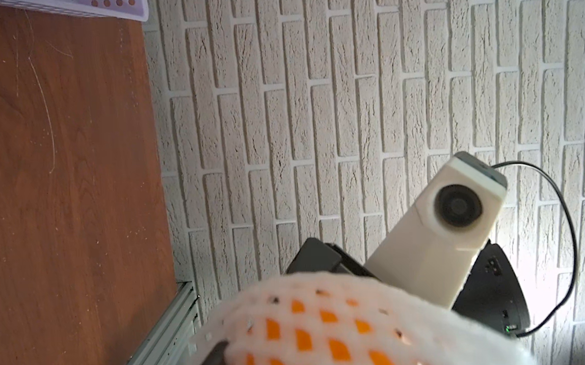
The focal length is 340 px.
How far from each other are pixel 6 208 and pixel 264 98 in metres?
0.411

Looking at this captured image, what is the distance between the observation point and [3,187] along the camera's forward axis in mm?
353

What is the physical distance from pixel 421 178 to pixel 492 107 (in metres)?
0.191

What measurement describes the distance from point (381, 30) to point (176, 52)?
0.388m

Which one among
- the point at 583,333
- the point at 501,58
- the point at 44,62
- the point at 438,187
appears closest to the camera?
the point at 438,187

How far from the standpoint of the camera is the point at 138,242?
57.1cm

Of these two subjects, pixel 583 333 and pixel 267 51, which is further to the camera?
pixel 583 333

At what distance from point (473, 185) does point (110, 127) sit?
1.615 feet

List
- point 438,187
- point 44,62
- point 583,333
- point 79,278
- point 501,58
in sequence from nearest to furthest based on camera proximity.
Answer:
point 438,187 → point 44,62 → point 79,278 → point 501,58 → point 583,333

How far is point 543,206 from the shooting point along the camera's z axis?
25.94 inches

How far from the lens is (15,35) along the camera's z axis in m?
0.366

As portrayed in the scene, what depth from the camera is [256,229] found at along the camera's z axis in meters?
0.726

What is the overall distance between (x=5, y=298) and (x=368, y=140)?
54.0cm

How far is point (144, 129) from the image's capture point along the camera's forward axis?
1.974ft

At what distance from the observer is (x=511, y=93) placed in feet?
2.019

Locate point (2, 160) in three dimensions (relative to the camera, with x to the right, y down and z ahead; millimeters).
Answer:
(-263, -21, 353)

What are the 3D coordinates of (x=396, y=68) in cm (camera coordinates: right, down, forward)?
(20.2, -20.5, 62.8)

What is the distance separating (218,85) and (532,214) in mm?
683

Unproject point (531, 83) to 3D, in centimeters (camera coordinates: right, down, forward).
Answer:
(47.0, -18.2, 60.7)

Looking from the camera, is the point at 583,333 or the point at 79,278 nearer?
the point at 79,278

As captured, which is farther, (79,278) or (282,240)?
(282,240)

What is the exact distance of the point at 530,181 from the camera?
0.650 metres

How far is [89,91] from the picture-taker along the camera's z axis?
1.541 feet
